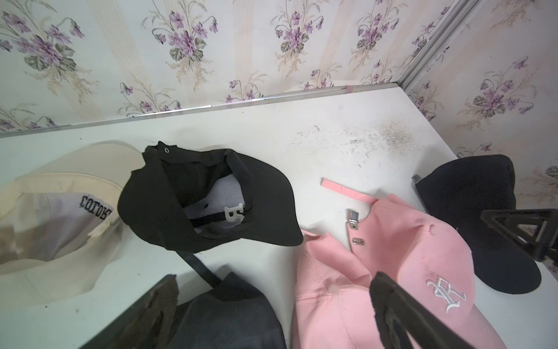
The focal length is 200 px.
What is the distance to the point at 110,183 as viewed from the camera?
31.9 cm

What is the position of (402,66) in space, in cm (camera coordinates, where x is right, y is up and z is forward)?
(41.1, 32.0, 63.1)

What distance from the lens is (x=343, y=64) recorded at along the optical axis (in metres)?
0.56

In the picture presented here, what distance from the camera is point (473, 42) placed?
50.6 cm

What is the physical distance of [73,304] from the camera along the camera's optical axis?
10.45 inches

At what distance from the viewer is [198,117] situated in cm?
44.7

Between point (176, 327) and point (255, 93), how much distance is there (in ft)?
1.55

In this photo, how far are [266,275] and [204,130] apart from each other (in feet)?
1.00

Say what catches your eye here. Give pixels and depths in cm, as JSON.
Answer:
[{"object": "pink cap", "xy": [407, 241], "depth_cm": 31.2}]

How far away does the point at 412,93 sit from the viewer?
0.68m

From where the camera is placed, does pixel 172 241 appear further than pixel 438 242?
No

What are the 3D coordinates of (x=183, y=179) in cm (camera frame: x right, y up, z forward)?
(-14.8, -1.2, 31.6)

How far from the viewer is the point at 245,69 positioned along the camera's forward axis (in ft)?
1.51

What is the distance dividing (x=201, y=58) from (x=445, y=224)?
1.723ft

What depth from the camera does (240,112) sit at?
0.47 m

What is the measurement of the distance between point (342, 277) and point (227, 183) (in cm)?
23.6

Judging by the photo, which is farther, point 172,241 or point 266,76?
point 266,76

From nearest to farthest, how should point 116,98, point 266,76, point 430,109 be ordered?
point 116,98 → point 266,76 → point 430,109
